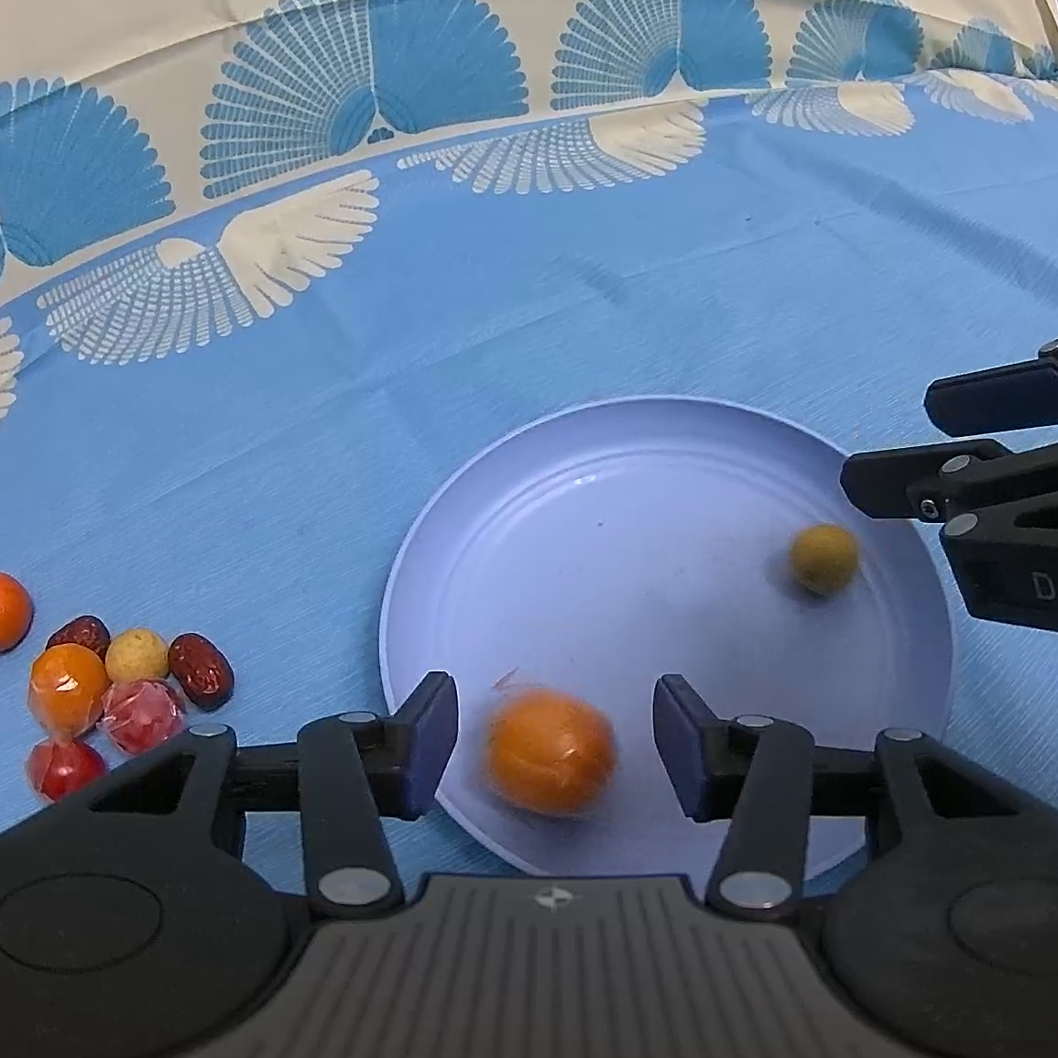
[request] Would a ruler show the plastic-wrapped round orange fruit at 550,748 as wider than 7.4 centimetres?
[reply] no
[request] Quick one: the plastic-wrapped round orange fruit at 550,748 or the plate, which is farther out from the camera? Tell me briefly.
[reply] I think the plate.
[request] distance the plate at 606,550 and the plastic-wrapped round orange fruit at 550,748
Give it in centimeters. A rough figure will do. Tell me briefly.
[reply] Approximately 10 centimetres.
